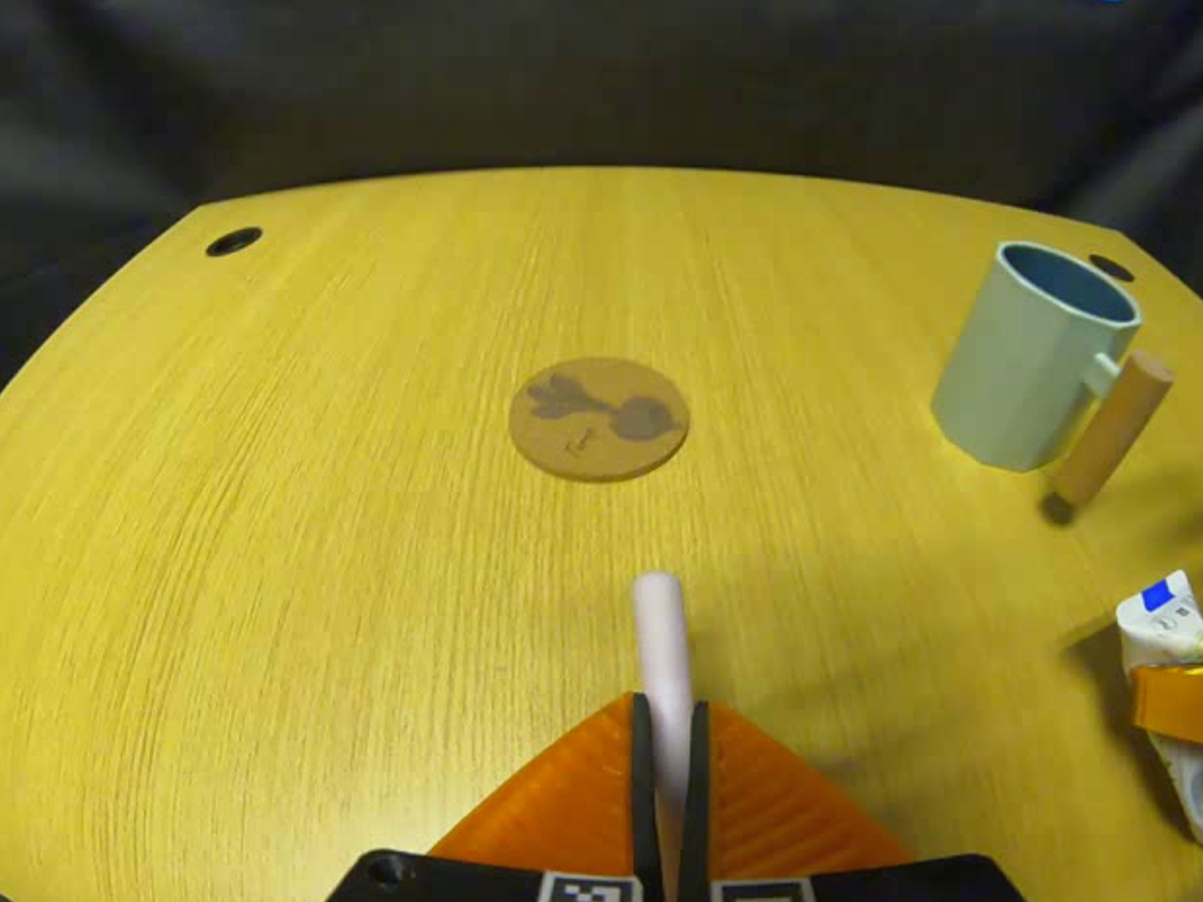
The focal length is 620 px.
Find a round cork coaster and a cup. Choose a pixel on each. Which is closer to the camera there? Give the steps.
Round cork coaster: pixel (597, 413), depth ≈ 25.5 cm
Cup: pixel (1056, 321), depth ≈ 18.8 cm
Compare the depths: 18.8 < 25.5
Closer to the camera: cup
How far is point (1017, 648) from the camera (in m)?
0.189
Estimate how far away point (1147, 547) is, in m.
0.225
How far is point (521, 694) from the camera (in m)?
0.168
